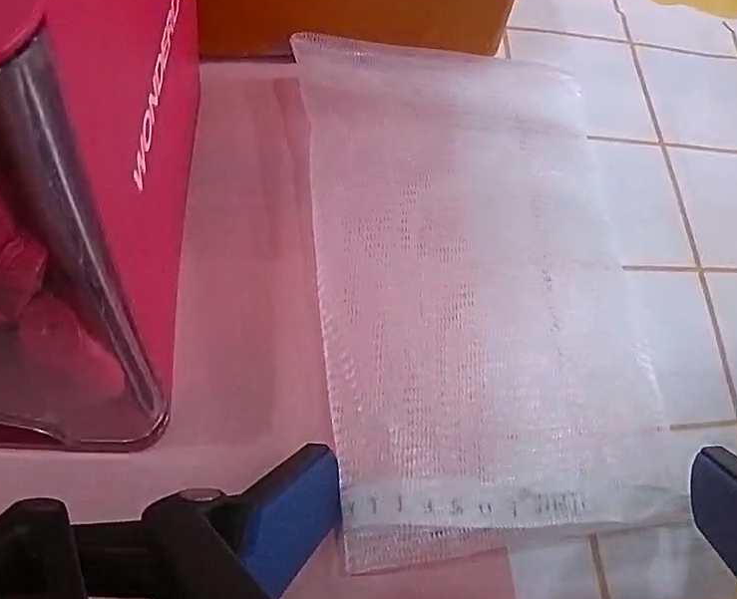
Q1. Which is at a greater distance from the camera, the spot at pixel 424,14 or the spot at pixel 406,380?
[1] the spot at pixel 406,380
[2] the spot at pixel 424,14
A1. [2]

Q2. Determine whether the spot at pixel 277,451 or the spot at pixel 602,138 is closer to the camera.
[1] the spot at pixel 277,451
[2] the spot at pixel 602,138
A2. [1]

Q3. Is the spot at pixel 415,258 in excess of 9 centimeters from the lens?
[1] No
[2] Yes
A3. [2]

Q4. Give me the direct distance from the spot at pixel 406,380 to the spot at pixel 424,14.
[1] 21.7 centimeters
[2] 15.3 centimeters
[3] 10.8 centimeters
A4. [3]

